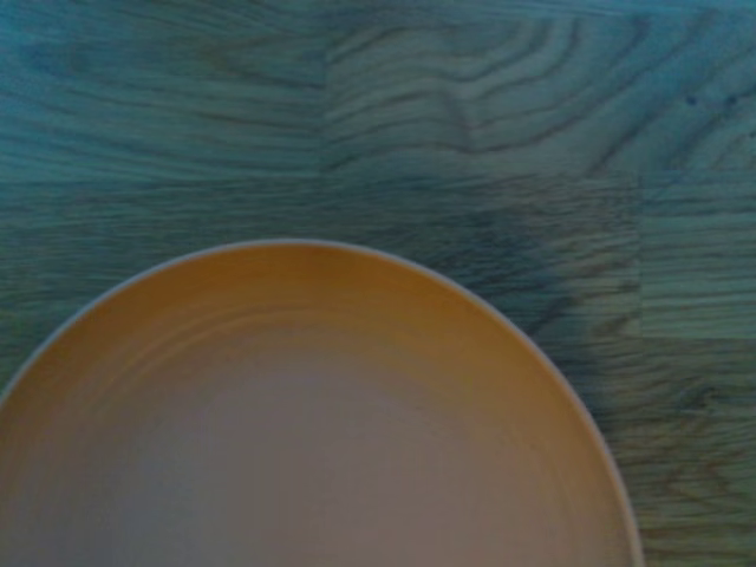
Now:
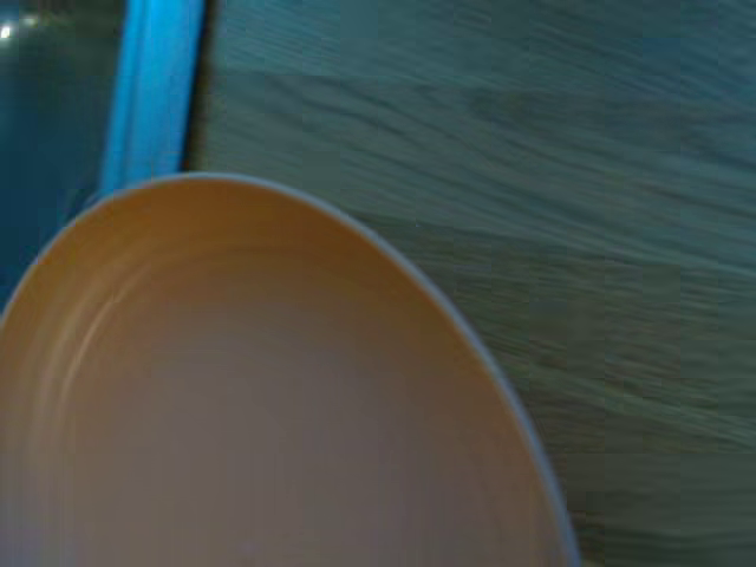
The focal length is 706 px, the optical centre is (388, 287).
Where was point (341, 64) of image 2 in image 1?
out of view
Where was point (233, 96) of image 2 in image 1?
out of view
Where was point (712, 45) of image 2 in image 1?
out of view
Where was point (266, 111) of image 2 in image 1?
out of view
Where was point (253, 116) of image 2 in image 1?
out of view
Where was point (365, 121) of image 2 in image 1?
out of view
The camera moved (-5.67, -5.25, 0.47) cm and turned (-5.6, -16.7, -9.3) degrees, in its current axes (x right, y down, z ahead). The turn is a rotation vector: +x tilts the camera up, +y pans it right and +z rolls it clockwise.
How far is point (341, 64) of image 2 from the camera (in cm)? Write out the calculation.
In image 1: out of view, so can't triangulate
Estimated depth ≈ 27.6 cm
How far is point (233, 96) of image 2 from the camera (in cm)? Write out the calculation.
In image 1: out of view, so can't triangulate
Estimated depth ≈ 29.7 cm
